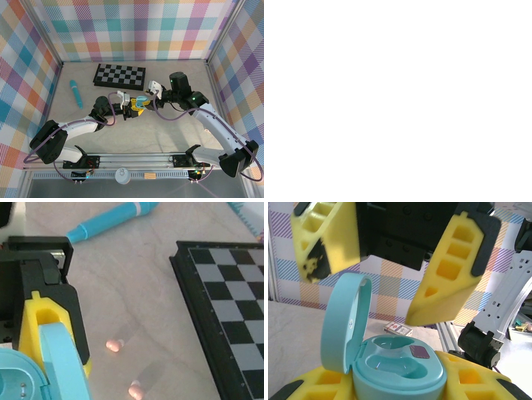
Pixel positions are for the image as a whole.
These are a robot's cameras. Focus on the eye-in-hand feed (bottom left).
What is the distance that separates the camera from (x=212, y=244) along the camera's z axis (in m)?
0.582

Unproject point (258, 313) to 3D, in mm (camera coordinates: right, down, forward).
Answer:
(195, 19, 497)

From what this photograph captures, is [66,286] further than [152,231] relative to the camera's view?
No

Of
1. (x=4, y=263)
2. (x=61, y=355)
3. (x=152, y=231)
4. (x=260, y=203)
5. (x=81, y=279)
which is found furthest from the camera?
(x=260, y=203)

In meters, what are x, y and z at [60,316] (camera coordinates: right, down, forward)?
(-0.032, 0.007, 0.130)

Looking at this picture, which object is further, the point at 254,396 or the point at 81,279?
the point at 81,279

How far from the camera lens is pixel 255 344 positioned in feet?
1.496

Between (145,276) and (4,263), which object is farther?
(145,276)

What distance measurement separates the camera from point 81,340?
130 millimetres

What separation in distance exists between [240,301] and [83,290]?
25.4cm

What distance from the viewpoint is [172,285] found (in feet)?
1.808

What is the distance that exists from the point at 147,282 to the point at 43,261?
1.316 feet

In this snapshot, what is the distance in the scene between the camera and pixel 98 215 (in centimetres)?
58.1

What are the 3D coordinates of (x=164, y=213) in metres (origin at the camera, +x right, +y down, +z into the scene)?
(0.069, -0.195, 0.686)

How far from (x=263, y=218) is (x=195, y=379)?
45.7cm

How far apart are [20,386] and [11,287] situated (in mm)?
64

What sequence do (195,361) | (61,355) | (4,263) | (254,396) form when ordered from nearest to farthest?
(61,355), (4,263), (254,396), (195,361)

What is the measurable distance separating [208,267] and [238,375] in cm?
20.0

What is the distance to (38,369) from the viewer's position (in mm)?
109

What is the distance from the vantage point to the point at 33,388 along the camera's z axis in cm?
10.6

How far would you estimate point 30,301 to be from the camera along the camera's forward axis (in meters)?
0.127

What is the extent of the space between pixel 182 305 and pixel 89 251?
0.197 metres

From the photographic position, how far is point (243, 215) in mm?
769
